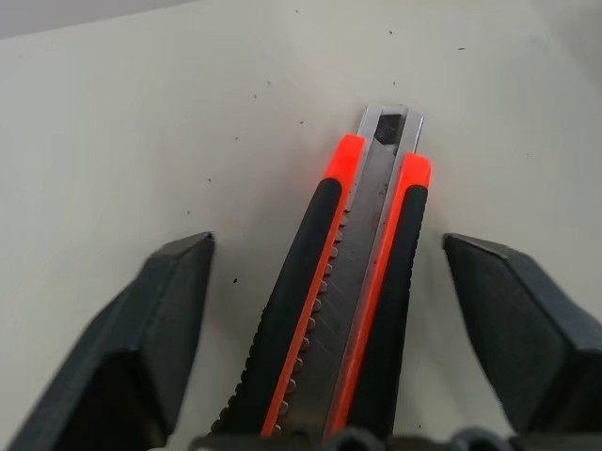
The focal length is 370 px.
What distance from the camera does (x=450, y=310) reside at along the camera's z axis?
98 millimetres

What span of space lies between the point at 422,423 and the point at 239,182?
0.078 meters

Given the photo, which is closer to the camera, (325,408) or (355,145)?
(325,408)

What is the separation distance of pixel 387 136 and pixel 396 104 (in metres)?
0.020

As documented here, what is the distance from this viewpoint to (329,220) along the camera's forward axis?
0.091 metres

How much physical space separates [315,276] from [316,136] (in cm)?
4.9

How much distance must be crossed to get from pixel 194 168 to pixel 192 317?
44mm

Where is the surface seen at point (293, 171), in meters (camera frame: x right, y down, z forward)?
(-0.002, -0.016, 0.109)

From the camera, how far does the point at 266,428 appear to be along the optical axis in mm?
70

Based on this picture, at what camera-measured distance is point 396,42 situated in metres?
0.132

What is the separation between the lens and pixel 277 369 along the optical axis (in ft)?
0.247

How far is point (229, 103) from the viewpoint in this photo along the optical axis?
118mm

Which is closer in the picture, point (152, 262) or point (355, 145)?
point (152, 262)

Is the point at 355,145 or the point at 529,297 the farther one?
the point at 355,145

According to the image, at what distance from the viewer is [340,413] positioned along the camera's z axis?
73 mm

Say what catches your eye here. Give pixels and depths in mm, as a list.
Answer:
- utility knife (342, 300): 87 mm

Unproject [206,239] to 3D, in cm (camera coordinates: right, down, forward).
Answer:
(-2.4, 0.3, 9.4)

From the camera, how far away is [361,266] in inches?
3.56
